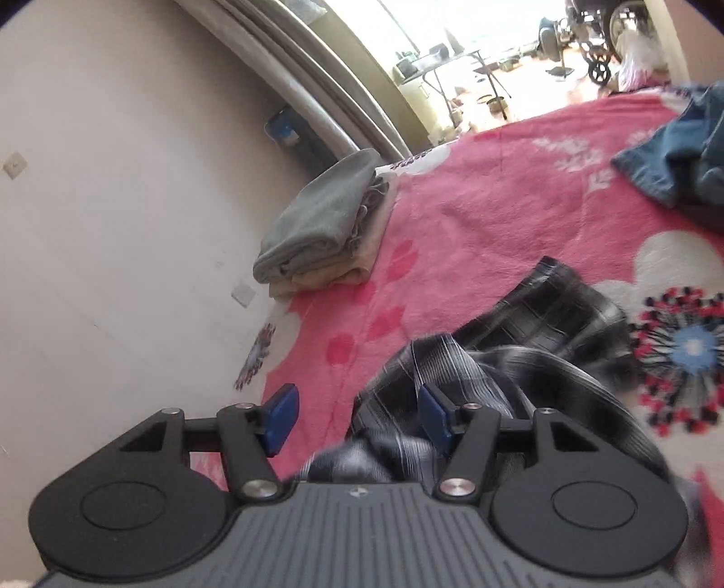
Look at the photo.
**Question:** Of the two, the surface at column 219, row 378 and the surface at column 450, row 317, which is closest to the camera? Reply in plain English.
**Answer:** The surface at column 450, row 317, I think.

**Question:** the depth at the surface at column 196, row 241? Round it. Reply in plain English.
**Answer:** It's roughly 112 cm from the lens.

**Question:** Which one is less deep in the scene, the surface at column 421, row 122 or the surface at column 507, row 149? Reply in plain English.
**Answer:** That's the surface at column 507, row 149.

**Question:** Guess how far the surface at column 336, row 194 is from the lens. Round it. Reply in plain English.
**Answer:** It's roughly 48 cm from the lens.

**Question:** Give me the direct distance from the surface at column 219, row 378 to the surface at column 196, row 241. Round it. Reply in plain English.
**Answer:** It comes to 52 cm.

**Question:** Find the depth of the surface at column 207, row 435. Round it. Reply in plain English.
**Answer:** 8 cm from the camera.

**Question:** What's the distance between the surface at column 207, row 435 and the surface at column 336, row 194? Round it. Reply in plain English.
**Answer:** ~45 cm

